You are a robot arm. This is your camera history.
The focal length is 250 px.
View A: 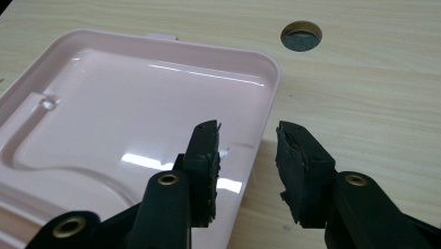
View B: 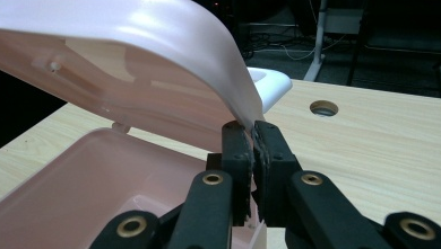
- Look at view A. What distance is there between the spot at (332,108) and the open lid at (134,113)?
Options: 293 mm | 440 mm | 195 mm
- 195 mm
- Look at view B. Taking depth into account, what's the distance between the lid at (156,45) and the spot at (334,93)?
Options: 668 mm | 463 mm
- 463 mm
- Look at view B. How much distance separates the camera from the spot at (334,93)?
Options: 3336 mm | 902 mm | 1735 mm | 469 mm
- 469 mm
